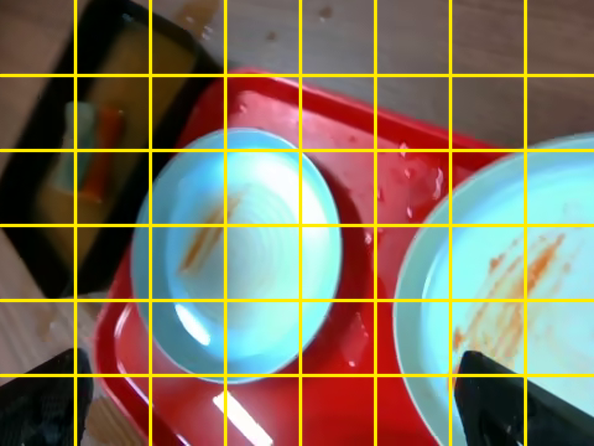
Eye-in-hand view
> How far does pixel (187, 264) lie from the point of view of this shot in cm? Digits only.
32.6
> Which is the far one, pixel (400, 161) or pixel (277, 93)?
pixel (277, 93)
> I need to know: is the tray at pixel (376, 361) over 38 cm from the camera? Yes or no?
No
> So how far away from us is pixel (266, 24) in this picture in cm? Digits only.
33.2
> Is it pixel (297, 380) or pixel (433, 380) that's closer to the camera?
pixel (433, 380)
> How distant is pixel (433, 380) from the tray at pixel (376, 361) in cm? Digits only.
3.6
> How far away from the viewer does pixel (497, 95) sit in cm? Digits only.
24.9
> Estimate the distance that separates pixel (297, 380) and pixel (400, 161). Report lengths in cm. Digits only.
16.2
